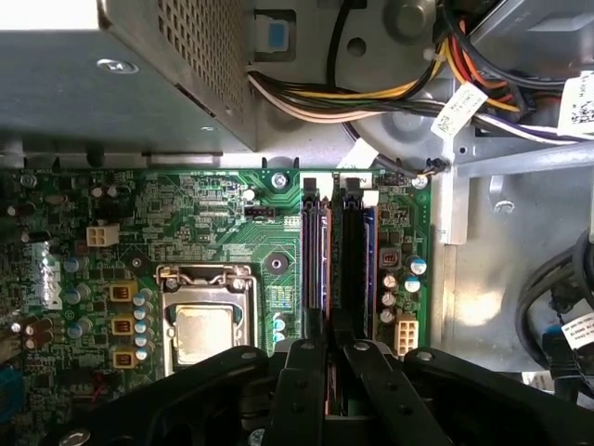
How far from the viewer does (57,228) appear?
0.195 m

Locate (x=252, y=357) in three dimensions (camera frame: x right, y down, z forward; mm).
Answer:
(-14, 40, 111)

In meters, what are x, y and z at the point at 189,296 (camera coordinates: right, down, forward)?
(-0.057, 0.037, 0.193)

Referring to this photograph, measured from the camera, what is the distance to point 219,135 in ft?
0.456

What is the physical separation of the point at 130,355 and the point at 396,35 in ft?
0.731

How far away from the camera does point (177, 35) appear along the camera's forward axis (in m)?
0.074

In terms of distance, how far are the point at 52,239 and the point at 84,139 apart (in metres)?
0.074

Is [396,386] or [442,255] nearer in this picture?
[396,386]

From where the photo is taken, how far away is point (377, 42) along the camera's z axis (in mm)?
193

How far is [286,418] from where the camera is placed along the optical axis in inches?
3.06

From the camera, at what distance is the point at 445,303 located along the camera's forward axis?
211mm

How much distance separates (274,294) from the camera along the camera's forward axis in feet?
0.645

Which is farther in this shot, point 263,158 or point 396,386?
point 263,158

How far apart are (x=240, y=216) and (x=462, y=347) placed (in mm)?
150

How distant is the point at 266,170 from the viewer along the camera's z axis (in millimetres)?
191

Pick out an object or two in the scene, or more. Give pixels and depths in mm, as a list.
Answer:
- green motherboard (204, 214): 193 mm
- processor socket (206, 325): 194 mm
- metal power supply (93, 84): 72 mm

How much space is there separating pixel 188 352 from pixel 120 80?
0.526 feet

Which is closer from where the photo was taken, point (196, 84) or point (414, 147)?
point (196, 84)
